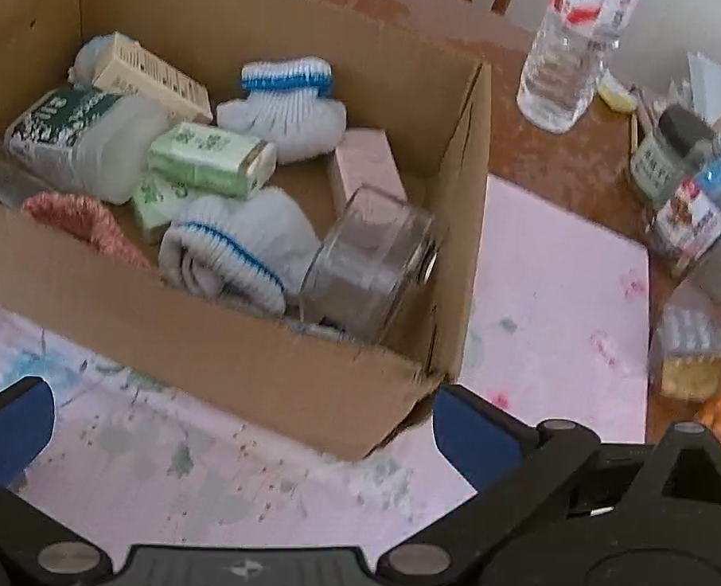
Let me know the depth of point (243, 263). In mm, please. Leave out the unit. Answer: 287
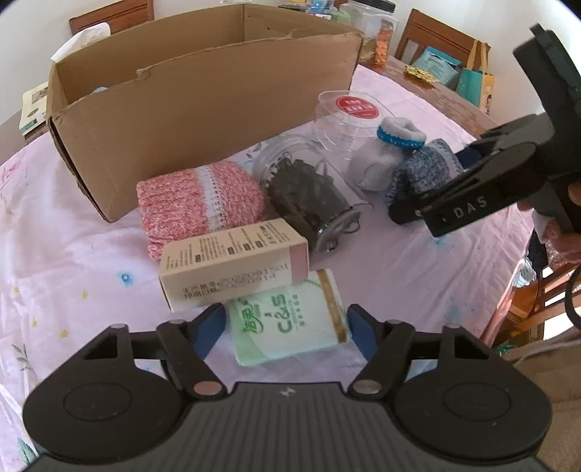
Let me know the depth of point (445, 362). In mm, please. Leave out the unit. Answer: 63
